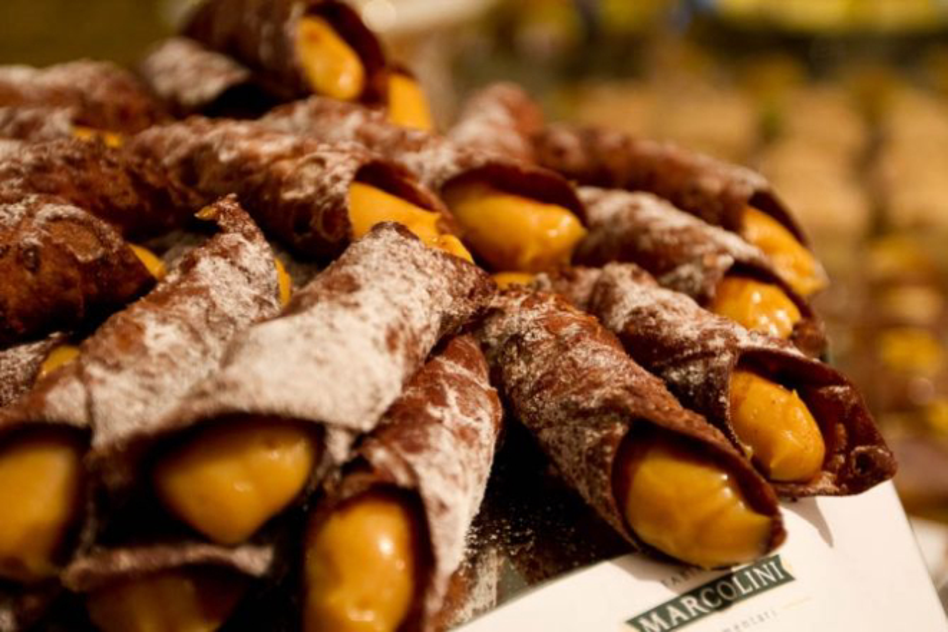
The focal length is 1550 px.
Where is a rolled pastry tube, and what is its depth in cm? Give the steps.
Location: (745, 384)
Endpoints: (575, 273), (885, 479)
Span in pixels = sqrt((885 - 575)^2 + (479 - 273)^2) = 372 px
Physical span ≈ 9.8 cm
Distance = focal length * physical span / span in pixels = 1550 * 9.8 / 372 = 40.8 cm
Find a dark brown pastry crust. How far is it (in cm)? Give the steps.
Location: (339, 344)
Endpoints: (129, 450), (471, 264)
Span in pixels = sqrt((471 - 129)^2 + (450 - 264)^2) = 389 px
Physical span ≈ 9.0 cm
Distance = focal length * physical span / span in pixels = 1550 * 9.0 / 389 = 35.9 cm
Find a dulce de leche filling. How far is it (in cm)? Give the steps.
Location: (687, 503)
Endpoints: (620, 453), (759, 555)
Span in pixels = sqrt((759 - 620)^2 + (555 - 453)^2) = 172 px
Physical span ≈ 4.2 cm
Distance = focal length * physical span / span in pixels = 1550 * 4.2 / 172 = 37.8 cm
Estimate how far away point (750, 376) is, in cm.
41.0
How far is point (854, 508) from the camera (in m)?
0.42
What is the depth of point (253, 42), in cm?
53.7
